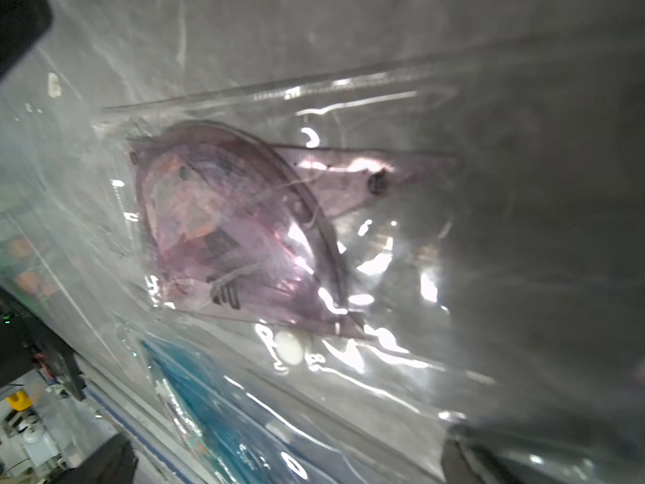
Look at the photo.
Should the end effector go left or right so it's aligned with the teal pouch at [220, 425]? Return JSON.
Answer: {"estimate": "left"}
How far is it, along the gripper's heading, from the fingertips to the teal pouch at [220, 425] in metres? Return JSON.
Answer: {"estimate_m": 0.059}
